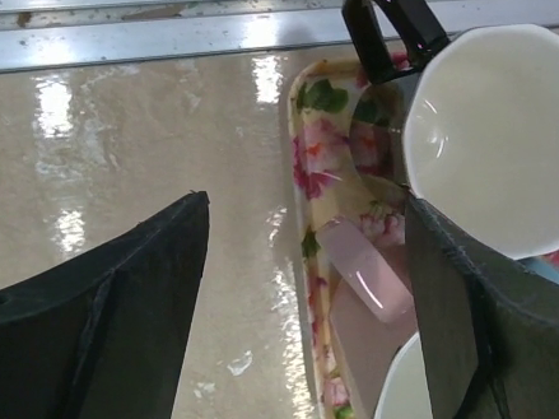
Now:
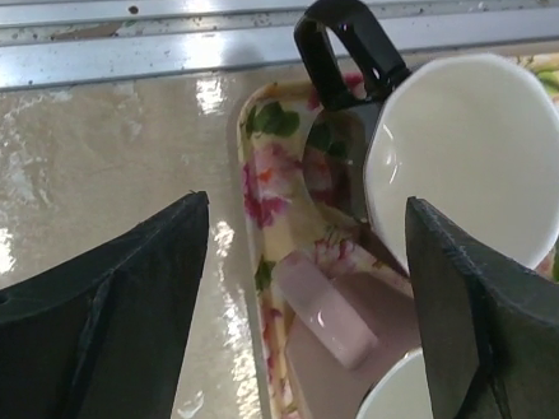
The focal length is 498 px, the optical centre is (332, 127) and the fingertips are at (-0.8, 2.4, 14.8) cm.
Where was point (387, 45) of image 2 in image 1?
[430, 17]
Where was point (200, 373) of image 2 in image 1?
[249, 333]
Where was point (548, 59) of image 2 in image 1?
out of view
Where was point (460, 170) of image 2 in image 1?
[502, 145]
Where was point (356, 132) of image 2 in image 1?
[399, 105]
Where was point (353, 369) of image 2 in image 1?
[389, 327]
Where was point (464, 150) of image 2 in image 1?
[506, 125]
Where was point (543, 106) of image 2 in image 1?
out of view
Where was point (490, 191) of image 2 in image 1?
[531, 165]
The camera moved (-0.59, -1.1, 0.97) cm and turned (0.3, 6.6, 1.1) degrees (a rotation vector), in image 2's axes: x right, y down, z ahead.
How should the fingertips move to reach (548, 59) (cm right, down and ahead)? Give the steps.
Match in image 1: out of view, so can't triangulate
Depth by eye ≈ 31.1 cm
Right of the camera = (x - centre x) * depth / focal length = (548 - 332) * 31.1 / 498 = 13.5 cm
Down from the camera = (y - centre y) * depth / focal length = (59 - 127) * 31.1 / 498 = -4.2 cm
From the fingertips = (right, down, depth) - fingertips = (13.5, -4.2, 31.1) - (-0.8, 2.4, 14.8) = (14.3, -6.6, 16.3) cm
Between the fingers? no
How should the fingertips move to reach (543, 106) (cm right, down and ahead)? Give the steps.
Match in image 1: out of view, so can't triangulate
Depth by eye ≈ 17.9 cm
Right of the camera = (x - centre x) * depth / focal length = (543 - 332) * 17.9 / 498 = 7.6 cm
Down from the camera = (y - centre y) * depth / focal length = (106 - 127) * 17.9 / 498 = -0.8 cm
From the fingertips = (right, down, depth) - fingertips = (7.6, -0.8, 17.9) - (-0.8, 2.4, 14.8) = (8.4, -3.2, 3.1) cm
Between the fingers? no
